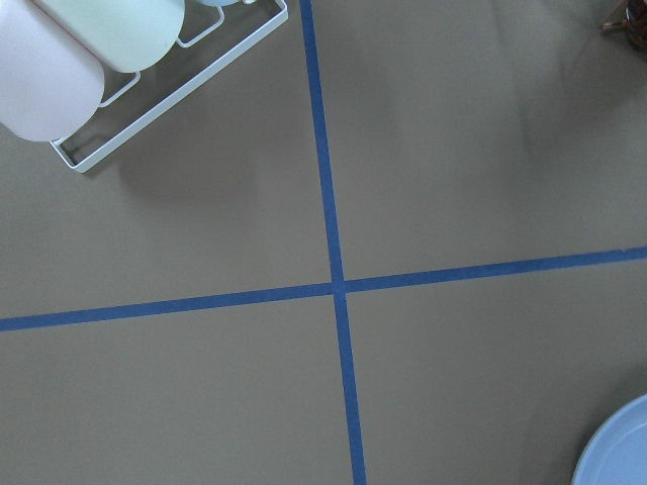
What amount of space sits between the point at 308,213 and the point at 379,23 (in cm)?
17.8

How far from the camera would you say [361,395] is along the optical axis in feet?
1.207

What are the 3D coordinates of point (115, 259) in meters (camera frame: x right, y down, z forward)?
(-0.169, 0.011, 0.382)

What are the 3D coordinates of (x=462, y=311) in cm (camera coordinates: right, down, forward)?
(11.1, 5.3, 37.5)

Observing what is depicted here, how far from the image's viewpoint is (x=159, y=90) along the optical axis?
0.399 metres

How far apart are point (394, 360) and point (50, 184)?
1.042 ft

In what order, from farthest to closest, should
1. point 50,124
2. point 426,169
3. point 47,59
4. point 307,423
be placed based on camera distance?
point 426,169 > point 307,423 > point 50,124 > point 47,59

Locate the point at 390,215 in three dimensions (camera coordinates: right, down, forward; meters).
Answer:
(0.055, -0.024, 0.386)

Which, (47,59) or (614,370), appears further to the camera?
(614,370)

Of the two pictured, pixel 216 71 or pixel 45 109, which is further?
pixel 216 71

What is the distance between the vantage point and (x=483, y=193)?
38.8 centimetres

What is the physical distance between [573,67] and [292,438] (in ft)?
1.267

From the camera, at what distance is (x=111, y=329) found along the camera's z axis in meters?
0.375

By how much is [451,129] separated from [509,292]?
0.467ft

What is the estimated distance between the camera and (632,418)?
1.145 ft

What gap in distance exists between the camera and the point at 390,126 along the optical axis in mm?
396

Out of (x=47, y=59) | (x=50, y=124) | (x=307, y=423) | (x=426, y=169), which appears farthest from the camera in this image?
(x=426, y=169)

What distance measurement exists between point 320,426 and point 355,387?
4.0cm

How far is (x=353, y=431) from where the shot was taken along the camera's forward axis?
364 mm

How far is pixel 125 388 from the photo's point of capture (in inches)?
14.53

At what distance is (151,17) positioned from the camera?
29.8cm

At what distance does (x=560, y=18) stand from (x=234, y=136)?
0.986 feet
